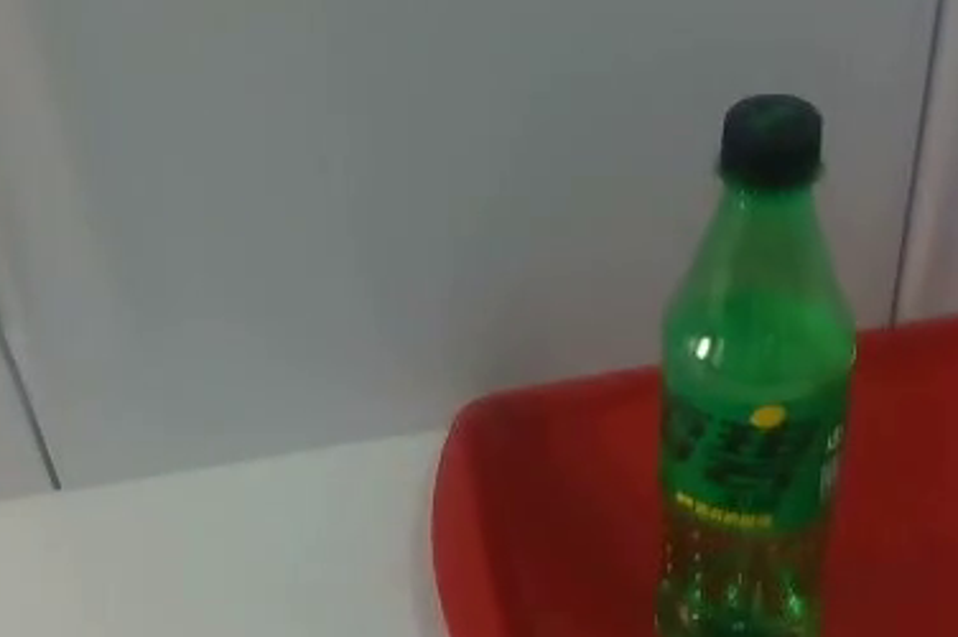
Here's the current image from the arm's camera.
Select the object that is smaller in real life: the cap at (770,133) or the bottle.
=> the cap
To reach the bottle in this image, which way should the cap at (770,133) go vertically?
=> down
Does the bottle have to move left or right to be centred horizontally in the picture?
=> left
